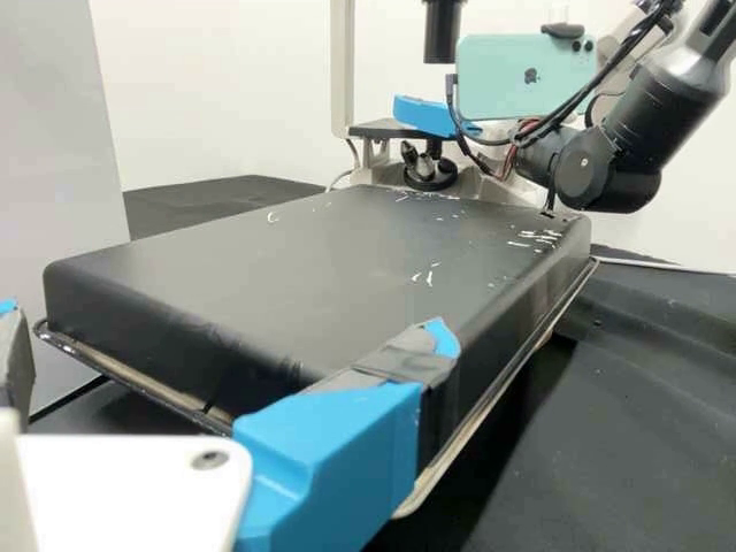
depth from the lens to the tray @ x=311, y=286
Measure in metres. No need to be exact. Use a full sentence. The z-distance from the camera to the tray @ x=311, y=286 is 0.29 metres.
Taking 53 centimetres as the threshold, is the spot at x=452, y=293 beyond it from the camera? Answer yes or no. no
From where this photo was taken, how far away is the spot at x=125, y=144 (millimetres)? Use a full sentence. The range from the camera to the spot at x=125, y=144 is 979 millimetres.
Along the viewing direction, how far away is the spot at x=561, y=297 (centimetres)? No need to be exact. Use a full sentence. The distance from the camera to the spot at x=561, y=297 is 40 centimetres.
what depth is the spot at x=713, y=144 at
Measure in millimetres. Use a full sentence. In camera coordinates, the spot at x=713, y=144 has a depth of 645 millimetres.
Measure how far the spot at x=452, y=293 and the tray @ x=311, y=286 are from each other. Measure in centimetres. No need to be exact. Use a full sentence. The spot at x=452, y=293 and the tray @ x=311, y=286 are 8 centimetres apart.
